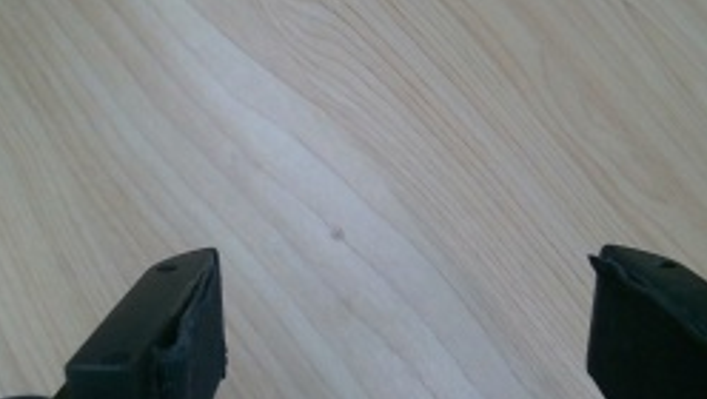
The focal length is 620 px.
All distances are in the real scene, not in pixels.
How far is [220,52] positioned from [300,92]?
1.20 inches

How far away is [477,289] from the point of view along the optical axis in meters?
0.199

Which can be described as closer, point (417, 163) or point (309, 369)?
point (309, 369)

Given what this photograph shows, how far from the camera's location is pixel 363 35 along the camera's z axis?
23.6 centimetres

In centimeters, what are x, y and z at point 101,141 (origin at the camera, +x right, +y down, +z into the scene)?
(-7.7, -1.8, 19.0)

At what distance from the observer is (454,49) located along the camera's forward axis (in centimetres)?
24.4

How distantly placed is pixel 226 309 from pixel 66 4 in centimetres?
11.7

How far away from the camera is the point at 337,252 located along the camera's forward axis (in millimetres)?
193

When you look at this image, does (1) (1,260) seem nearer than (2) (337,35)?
Yes

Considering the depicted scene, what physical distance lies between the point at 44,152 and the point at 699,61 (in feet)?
0.883

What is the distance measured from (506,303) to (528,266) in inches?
0.67

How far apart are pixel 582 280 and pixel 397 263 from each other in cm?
6.7

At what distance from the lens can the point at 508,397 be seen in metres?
0.185

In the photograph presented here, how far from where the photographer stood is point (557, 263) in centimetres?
21.2

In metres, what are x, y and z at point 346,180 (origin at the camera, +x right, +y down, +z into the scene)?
(-0.002, -0.006, 0.205)

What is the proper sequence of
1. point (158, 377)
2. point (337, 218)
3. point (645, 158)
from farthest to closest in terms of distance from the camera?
point (645, 158), point (337, 218), point (158, 377)

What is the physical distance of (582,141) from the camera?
24.0 cm

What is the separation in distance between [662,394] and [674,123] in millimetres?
210

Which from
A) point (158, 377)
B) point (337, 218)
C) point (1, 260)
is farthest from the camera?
point (337, 218)

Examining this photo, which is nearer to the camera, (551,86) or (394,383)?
(394,383)

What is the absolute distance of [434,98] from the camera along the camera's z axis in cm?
23.1

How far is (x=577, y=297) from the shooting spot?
207 mm

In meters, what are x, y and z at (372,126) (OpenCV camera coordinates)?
(0.006, -0.025, 0.218)
